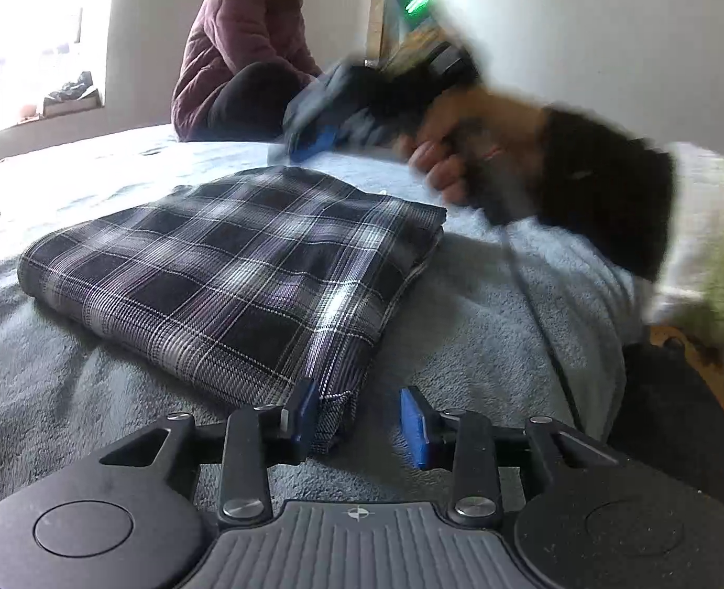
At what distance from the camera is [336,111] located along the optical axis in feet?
0.81

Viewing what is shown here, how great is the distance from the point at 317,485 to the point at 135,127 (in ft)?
7.70

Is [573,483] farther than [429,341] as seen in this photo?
No

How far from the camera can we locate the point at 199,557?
4.8cm

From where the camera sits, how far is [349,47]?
190.0cm

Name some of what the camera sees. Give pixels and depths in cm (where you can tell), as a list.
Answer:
- folded dark plaid garment (233, 267): 20.8 cm
- maroon jacket (249, 46): 81.3 cm
- grey-blue bed cover (44, 377)

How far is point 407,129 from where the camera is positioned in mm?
252

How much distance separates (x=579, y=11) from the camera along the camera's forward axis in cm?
113.3

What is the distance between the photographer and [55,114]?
152.6 cm

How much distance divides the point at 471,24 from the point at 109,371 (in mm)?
1974

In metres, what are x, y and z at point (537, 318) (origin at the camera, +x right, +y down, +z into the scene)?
(0.113, 0.015, 0.236)

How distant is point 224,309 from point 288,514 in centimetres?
12.9

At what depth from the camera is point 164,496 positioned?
6.0 centimetres

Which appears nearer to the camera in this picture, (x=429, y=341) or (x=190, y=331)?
(x=190, y=331)

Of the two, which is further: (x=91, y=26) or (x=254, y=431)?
(x=91, y=26)

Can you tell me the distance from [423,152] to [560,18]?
1638mm

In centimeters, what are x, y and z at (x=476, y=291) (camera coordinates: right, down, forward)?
(7.7, -0.2, 25.8)

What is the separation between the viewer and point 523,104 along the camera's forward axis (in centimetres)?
22.2
